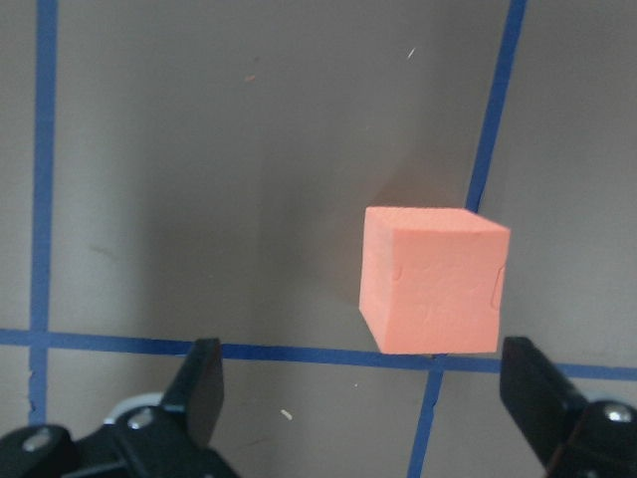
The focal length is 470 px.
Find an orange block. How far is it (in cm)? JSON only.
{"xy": [432, 279], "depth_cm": 22.8}
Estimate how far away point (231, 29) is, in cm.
24.5
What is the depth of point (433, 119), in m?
0.269
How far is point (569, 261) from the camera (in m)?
0.301
